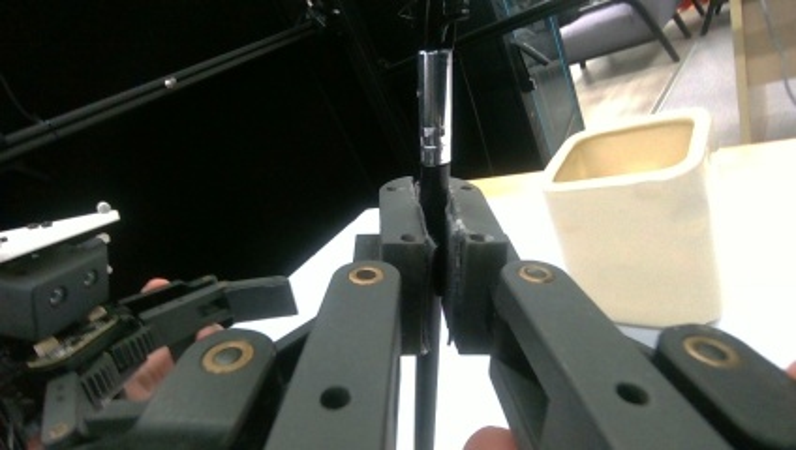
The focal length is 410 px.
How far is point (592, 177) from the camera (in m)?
0.284
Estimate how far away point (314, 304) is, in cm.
46.5
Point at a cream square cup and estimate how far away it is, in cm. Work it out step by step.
Pixel: (665, 143)
Opposite edges: (625, 122), (636, 322)
Span in the image = √((636 - 625)² + (322 - 122)²) = 200 px
True span ≈ 12.6 cm
Depth = focal length × true span / span in the image = 410 × 12.6 / 200 = 25.8 cm
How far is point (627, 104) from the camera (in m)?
2.442
